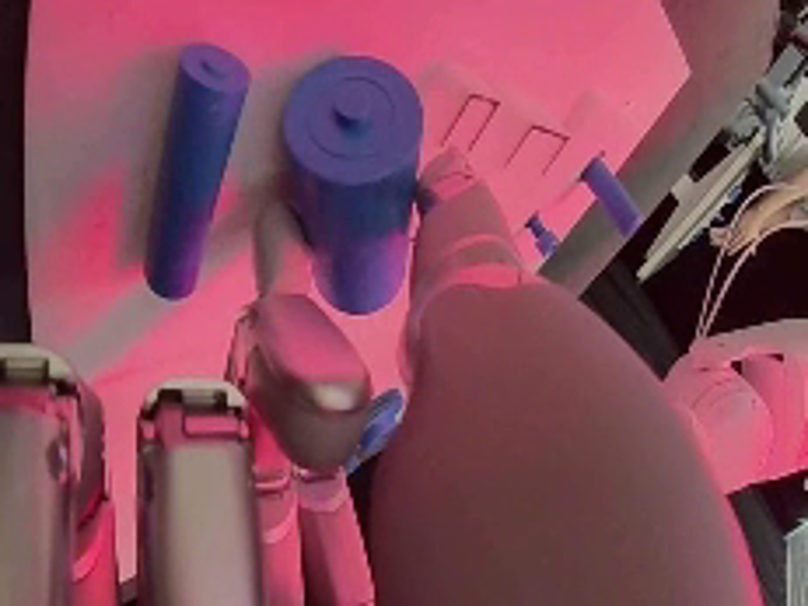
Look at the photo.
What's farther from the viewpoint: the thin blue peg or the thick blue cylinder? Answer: the thick blue cylinder
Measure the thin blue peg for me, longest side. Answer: roughly 4.8 cm
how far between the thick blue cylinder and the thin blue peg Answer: roughly 3.7 cm
